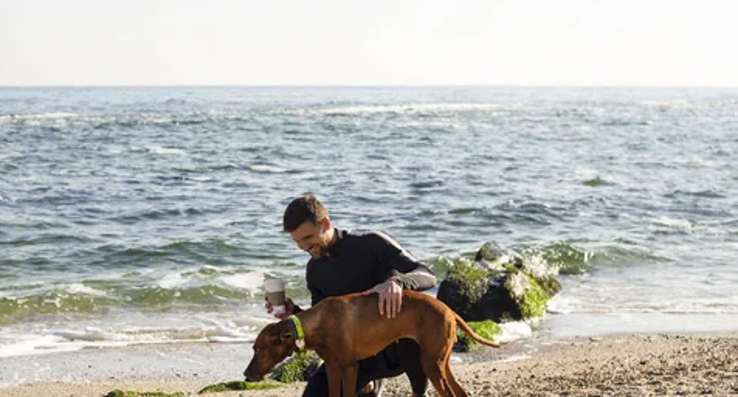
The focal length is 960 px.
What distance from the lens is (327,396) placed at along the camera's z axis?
6682 millimetres

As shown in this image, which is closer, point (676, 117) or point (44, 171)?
point (44, 171)

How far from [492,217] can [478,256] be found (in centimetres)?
688

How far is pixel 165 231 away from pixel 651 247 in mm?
9309

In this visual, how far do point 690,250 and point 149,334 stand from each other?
10.2 meters

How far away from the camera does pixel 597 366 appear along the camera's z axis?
30.2ft

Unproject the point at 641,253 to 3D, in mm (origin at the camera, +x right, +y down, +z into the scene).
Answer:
(4815, 974, 17027)

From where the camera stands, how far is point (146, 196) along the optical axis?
2357cm

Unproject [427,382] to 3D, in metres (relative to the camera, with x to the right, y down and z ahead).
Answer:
(0.39, 1.24, 6.49)

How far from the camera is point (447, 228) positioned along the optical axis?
2008 centimetres

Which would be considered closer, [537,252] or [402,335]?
[402,335]

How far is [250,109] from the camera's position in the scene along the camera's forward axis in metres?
68.3

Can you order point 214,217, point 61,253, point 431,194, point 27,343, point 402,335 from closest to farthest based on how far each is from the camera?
point 402,335 < point 27,343 < point 61,253 < point 214,217 < point 431,194

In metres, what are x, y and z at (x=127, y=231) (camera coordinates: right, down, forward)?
(-4.74, 0.66, 18.98)

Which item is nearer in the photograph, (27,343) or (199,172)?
(27,343)

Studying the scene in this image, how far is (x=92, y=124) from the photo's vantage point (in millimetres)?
47673

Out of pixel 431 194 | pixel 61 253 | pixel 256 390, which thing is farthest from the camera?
pixel 431 194

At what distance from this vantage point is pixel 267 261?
1658 centimetres

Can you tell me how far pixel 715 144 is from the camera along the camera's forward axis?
1582 inches

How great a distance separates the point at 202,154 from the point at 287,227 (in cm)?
2827

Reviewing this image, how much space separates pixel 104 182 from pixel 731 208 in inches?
629

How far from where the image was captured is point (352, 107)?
244ft

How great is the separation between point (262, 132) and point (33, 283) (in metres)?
30.0
